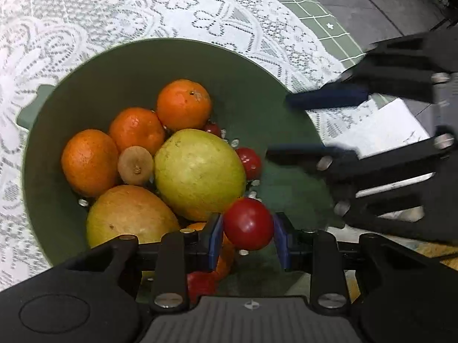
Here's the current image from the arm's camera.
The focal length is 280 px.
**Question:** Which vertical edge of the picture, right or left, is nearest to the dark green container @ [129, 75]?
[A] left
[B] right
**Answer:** A

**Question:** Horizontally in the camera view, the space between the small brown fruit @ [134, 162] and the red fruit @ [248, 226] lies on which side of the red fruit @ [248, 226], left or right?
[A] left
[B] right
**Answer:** A

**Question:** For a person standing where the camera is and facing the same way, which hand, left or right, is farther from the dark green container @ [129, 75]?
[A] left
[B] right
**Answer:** B

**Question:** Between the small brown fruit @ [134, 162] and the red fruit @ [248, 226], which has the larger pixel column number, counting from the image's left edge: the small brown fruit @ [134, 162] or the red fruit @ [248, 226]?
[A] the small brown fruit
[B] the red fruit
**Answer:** B

